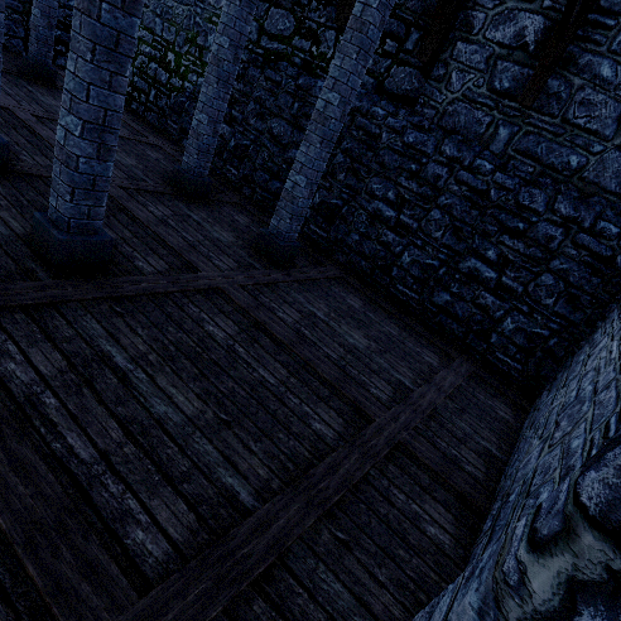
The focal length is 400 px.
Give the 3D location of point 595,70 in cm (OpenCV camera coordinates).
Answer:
(433, -362, 607)

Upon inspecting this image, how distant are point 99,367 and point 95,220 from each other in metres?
1.76

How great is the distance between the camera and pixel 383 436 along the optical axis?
4.01 metres

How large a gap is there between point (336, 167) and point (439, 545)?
718 centimetres

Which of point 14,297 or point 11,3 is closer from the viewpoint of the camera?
point 14,297

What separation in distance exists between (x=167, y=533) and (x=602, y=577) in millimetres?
2262

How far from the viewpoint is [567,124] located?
6338 millimetres

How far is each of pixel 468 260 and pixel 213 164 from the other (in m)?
7.01

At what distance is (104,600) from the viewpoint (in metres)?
2.00

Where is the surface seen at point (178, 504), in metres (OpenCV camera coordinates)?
(-0.85, 1.27, 2.61)

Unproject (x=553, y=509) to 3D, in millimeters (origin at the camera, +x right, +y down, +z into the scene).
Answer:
(913, 748, 1399)

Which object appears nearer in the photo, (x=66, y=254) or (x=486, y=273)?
(x=66, y=254)

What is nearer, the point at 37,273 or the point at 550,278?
the point at 37,273

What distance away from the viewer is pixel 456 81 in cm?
728

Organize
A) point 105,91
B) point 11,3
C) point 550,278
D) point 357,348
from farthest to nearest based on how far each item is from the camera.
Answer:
point 11,3
point 550,278
point 357,348
point 105,91

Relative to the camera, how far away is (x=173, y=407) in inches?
131

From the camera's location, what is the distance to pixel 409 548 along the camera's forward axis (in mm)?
2972

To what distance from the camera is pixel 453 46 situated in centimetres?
725

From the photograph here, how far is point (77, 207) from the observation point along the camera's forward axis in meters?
4.18

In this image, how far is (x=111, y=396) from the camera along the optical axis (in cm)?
317

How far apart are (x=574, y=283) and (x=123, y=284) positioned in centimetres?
638

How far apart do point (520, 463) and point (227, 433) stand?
2.94 m

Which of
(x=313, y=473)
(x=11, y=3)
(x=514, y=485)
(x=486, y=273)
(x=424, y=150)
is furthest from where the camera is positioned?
(x=11, y=3)
